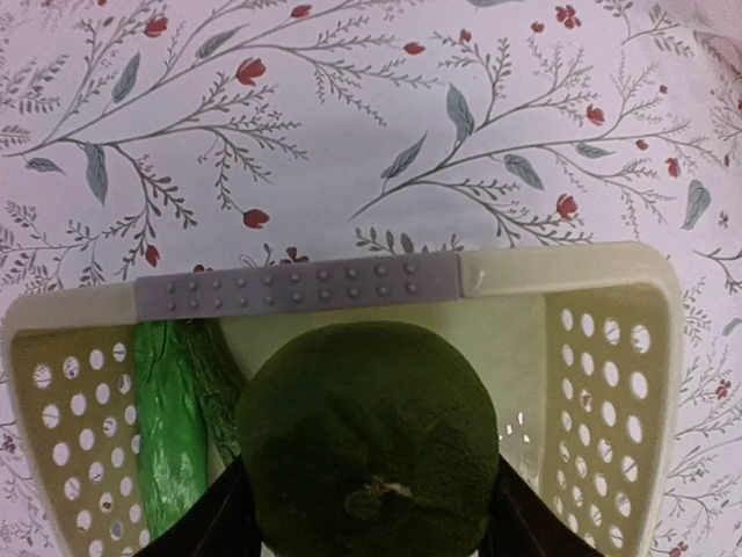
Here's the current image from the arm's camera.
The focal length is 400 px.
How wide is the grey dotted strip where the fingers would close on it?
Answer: 11 millimetres
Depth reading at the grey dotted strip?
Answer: 86 millimetres
